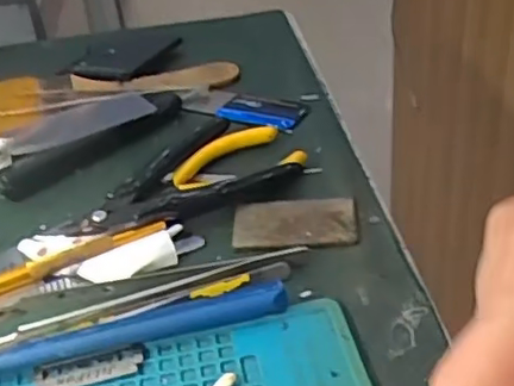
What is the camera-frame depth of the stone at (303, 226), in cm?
35.1
